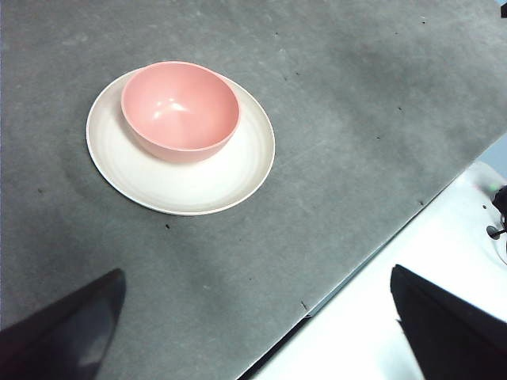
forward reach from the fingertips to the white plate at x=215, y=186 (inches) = 11
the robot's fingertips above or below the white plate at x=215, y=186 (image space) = below
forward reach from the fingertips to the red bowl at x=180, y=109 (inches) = 13
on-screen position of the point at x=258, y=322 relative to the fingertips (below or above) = below
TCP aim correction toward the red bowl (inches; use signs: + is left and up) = [4, 0]
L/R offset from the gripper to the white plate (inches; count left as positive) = 2
